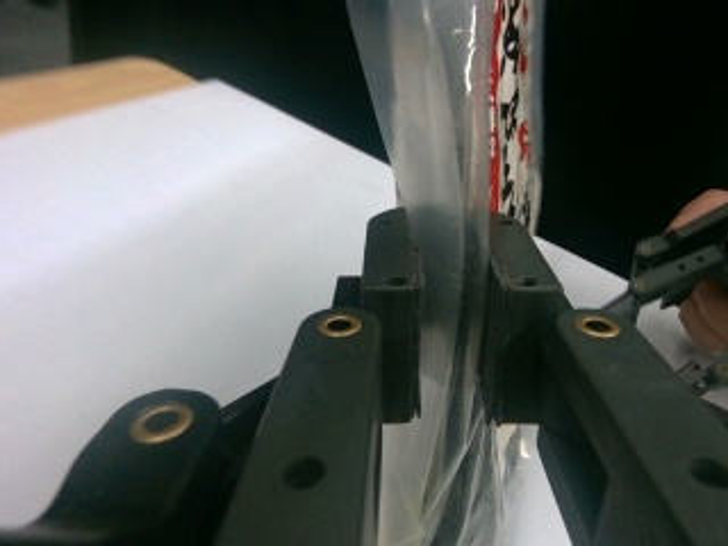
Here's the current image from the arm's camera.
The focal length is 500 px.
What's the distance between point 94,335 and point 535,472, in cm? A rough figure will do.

Somewhere around 21cm.

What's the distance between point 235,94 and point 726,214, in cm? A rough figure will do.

Somewhere around 39cm.

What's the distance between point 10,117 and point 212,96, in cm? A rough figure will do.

Somewhere around 14cm.

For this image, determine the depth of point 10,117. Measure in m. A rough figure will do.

That's 0.35m.

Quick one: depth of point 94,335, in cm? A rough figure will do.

About 23cm.

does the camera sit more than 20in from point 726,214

Nope.

